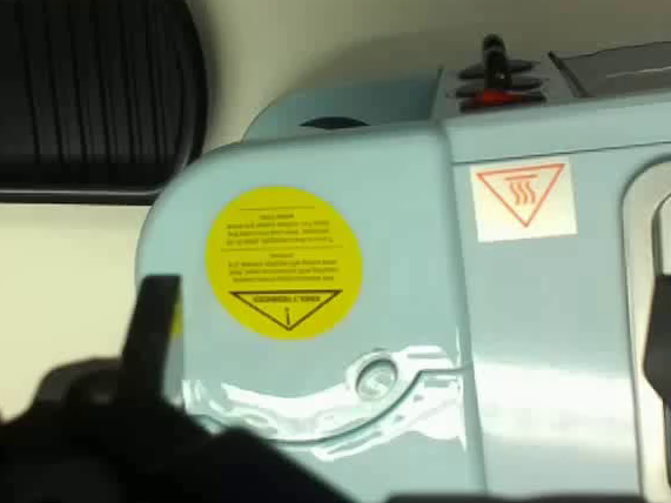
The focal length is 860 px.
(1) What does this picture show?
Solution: A close-up view from above of a glossy pale blue appliance with warning stickers, beside a ridged black object on a pale surface, with dark gripper parts at the edge.
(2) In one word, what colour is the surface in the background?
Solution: Cream
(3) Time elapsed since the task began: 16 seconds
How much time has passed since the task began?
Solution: 16 seconds
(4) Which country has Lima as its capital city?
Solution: Lima is the capital of Peru.
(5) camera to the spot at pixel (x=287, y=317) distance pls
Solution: 35.7 cm
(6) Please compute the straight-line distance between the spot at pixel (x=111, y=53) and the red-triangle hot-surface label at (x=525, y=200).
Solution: 32.3 cm
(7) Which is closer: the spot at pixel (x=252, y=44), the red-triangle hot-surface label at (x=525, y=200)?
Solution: the red-triangle hot-surface label at (x=525, y=200)
